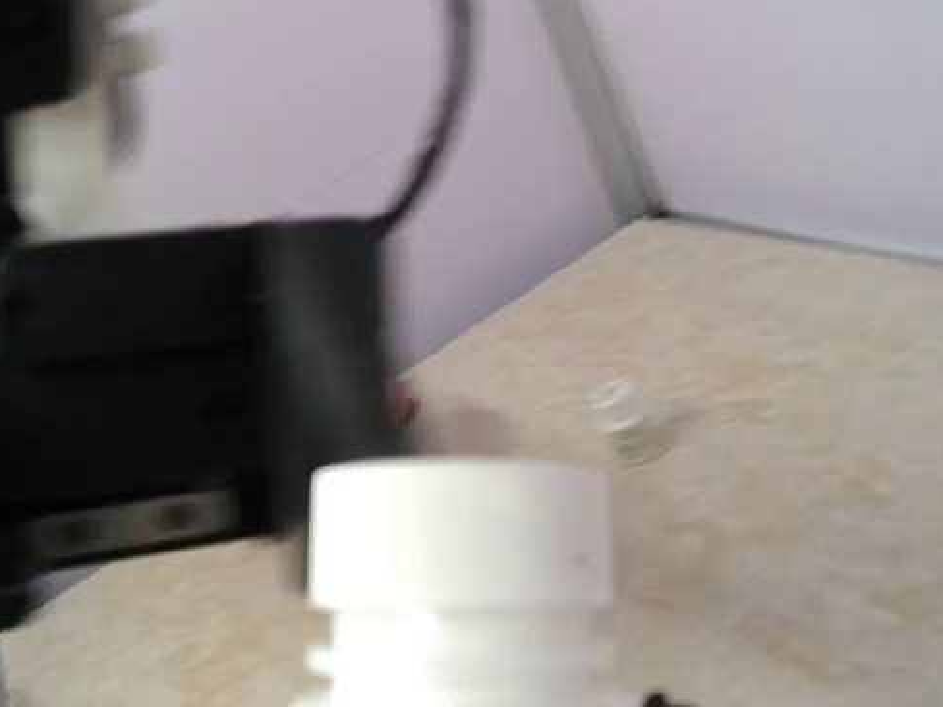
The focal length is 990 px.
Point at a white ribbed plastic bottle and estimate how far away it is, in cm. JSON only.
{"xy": [464, 570], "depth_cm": 7.8}
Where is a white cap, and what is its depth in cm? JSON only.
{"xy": [408, 532], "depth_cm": 7.9}
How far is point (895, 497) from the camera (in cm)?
49.3
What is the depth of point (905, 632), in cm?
41.3
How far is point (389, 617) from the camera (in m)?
0.077
